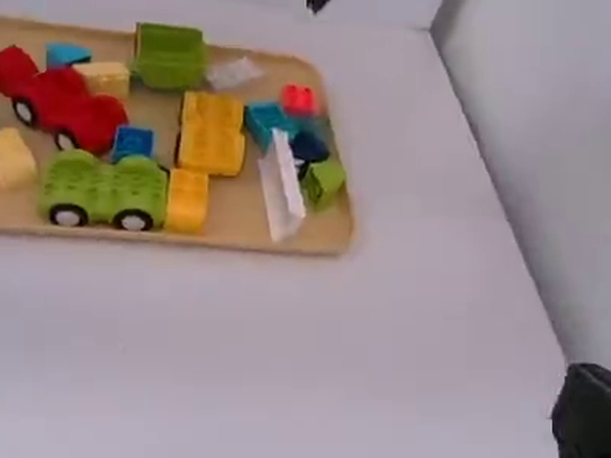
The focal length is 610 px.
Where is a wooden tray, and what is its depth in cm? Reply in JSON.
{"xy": [238, 222], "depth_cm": 50.8}
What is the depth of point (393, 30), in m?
0.809
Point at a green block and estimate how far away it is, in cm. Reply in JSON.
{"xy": [324, 180], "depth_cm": 52.5}
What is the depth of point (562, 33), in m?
0.587
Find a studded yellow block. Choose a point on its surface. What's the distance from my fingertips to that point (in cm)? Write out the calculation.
Where the fingertips would meet: at (273, 401), depth ≈ 9.5 cm
Studded yellow block: at (107, 78), depth ≈ 55.6 cm
Forward = object depth - fingertip depth = 55.6 - 9.5 = 46.1 cm
Right of the fingertips ≈ -14.9 cm
Down from the fingertips ≈ -12.7 cm
Total distance = √(forward² + right² + down²) = √(46.1² + (-14.9)² + (-12.7)²) = 50.1 cm
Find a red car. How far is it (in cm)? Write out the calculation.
Pixel: (56, 102)
Edges: (33, 128), (73, 69)
Size in the image = √((73 - 33)² + (128 - 69)²) = 71 px
Physical size ≈ 6.3 cm
Depth = focal length · physical size / size in the image = 610 · 6.3 / 71 = 54.1 cm
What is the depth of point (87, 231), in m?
0.458
